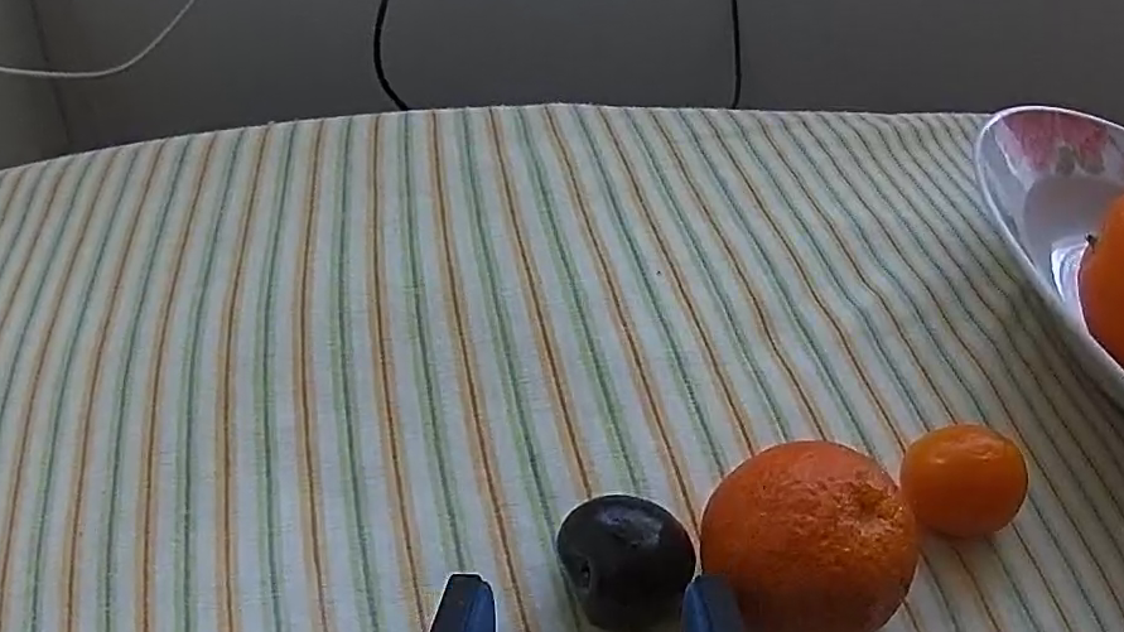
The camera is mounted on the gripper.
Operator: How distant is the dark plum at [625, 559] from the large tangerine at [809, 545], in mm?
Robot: 31 millimetres or so.
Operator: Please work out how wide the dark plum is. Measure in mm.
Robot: Just about 23 millimetres.
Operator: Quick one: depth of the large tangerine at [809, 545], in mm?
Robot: Around 118 millimetres.
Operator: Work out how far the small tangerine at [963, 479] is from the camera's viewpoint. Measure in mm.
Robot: The depth is 146 millimetres.
